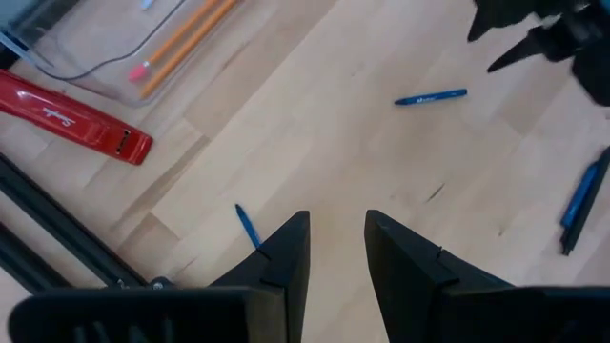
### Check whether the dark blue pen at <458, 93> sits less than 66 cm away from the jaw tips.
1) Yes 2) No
1) Yes

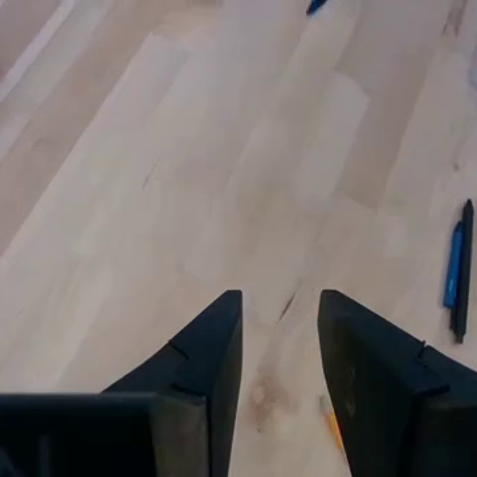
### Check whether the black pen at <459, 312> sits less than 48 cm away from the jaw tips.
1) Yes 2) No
1) Yes

